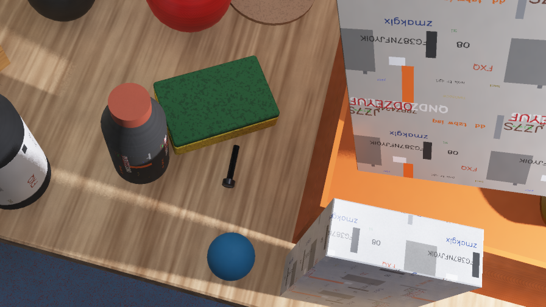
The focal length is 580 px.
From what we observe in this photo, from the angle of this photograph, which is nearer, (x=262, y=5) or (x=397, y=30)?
(x=397, y=30)

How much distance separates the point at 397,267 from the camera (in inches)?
13.07

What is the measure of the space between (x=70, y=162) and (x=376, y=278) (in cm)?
29.4

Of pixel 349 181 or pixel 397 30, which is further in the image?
pixel 349 181

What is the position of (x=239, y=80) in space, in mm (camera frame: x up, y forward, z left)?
(67, 536, 30)

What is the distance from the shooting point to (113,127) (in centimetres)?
43.0

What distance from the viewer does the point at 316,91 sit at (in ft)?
1.88

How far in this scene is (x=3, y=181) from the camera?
43.3 cm

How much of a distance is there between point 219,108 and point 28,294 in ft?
3.00

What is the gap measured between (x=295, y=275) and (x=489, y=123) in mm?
172

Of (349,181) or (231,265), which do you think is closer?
(231,265)

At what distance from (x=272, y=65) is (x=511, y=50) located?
0.923 feet

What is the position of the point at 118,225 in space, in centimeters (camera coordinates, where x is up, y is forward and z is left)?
(-6.1, 50.0, 13.2)

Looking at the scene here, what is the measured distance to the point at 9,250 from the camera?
49.54 inches

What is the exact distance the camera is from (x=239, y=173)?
53.2 centimetres

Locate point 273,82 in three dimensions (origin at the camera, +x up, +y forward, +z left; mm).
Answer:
(69, 570, -1)

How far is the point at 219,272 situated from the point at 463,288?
7.84 inches

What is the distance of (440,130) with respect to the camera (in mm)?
405

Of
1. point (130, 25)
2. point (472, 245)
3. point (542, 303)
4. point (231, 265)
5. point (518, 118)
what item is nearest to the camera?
point (472, 245)

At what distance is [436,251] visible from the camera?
33.8 cm

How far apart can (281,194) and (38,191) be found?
0.21 meters

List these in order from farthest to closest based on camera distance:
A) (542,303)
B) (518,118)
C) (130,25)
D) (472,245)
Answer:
(130,25) > (542,303) > (518,118) > (472,245)

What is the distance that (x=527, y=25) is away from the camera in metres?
0.32
